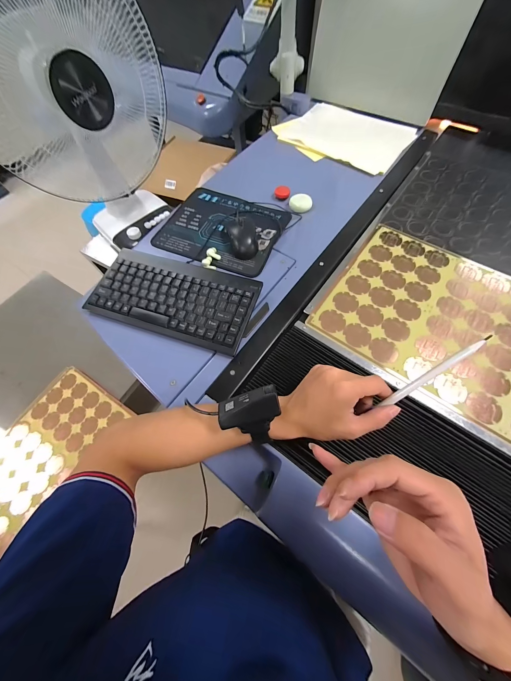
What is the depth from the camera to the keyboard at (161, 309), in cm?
43.2
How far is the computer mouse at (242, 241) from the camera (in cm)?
48.9
